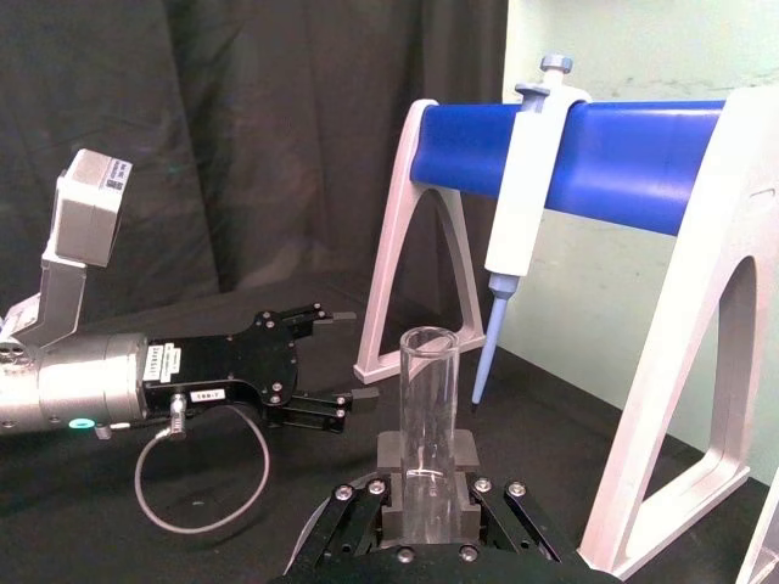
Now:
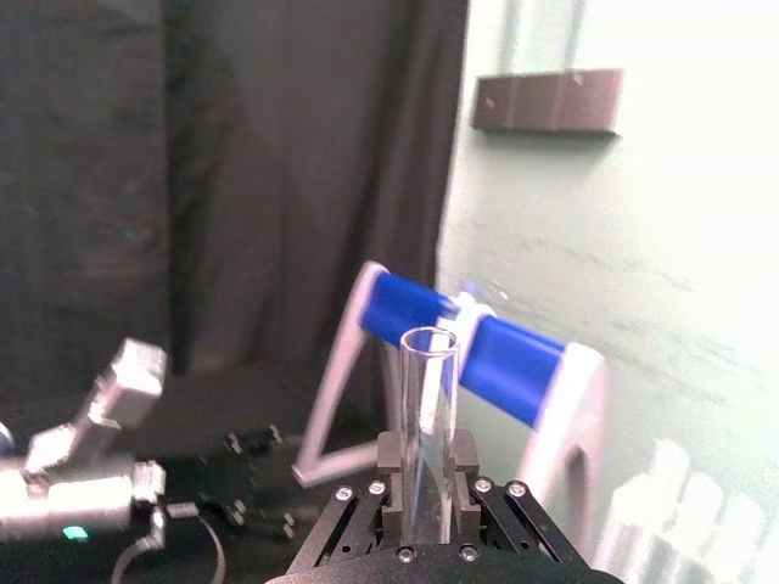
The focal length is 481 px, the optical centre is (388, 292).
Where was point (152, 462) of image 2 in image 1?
[169, 344]
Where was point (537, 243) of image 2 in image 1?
[628, 86]
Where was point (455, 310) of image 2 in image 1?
[542, 93]
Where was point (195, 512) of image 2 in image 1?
[226, 401]
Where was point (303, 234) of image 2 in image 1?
[342, 120]
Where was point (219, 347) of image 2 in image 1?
[267, 260]
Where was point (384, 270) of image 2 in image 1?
[432, 104]
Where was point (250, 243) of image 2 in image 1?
[283, 136]
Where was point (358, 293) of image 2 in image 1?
[404, 144]
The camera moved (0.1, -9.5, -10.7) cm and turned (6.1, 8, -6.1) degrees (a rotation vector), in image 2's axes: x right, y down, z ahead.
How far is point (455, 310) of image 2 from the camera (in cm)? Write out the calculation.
Match in image 1: (542, 93)
Lens distortion: small
Without the rotation = (542, 93) rotated by (-6.1, -8, 6.1) degrees = (483, 169)
Parallax in y = 169 - 310 = -141 px
Pixels from centre = 169 - 292 = -123 px
Depth = (focal length · move down - pixels from centre · move ahead) / parallax = (481 · (-9.5) - (-123) · (-10.7)) / (-141) = (-4569.5 - 1316.1) / (-141) = -5885.6 / (-141) = 41.7 cm
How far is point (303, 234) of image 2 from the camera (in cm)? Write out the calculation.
Match in image 1: (342, 120)
Lens distortion: small
Without the rotation = (342, 120) rotated by (-6.1, -8, 6.1) degrees = (291, 166)
Parallax in y = 166 - 234 = -68 px
Pixels from centre = 166 - 292 = -126 px
Depth = (focal length · move down - pixels from centre · move ahead) / parallax = (481 · (-9.5) - (-126) · (-10.7)) / (-68) = (-4569.5 - 1348.2) / (-68) = -5917.7 / (-68) = 87.0 cm
